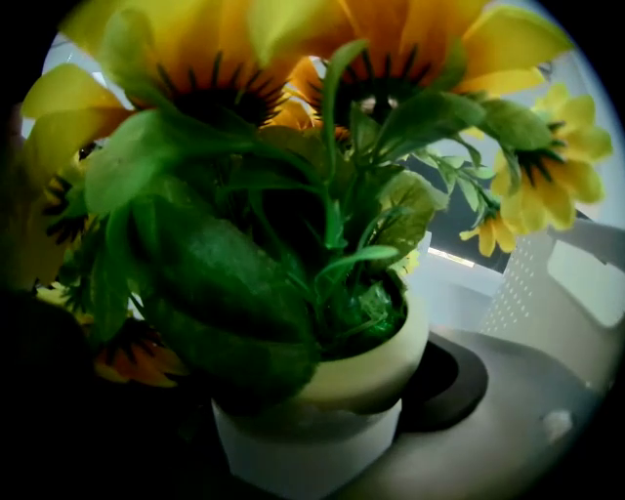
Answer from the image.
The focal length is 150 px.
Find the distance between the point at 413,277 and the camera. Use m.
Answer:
Roughly 0.222m from the viewpoint.
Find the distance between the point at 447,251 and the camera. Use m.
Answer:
Roughly 0.295m from the viewpoint.
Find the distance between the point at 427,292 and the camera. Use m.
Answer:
Roughly 0.186m from the viewpoint.
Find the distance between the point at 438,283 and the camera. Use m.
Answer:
Roughly 0.204m from the viewpoint.
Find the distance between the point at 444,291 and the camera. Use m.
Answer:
Roughly 0.185m from the viewpoint.
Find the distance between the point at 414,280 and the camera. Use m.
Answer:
Roughly 0.215m from the viewpoint.
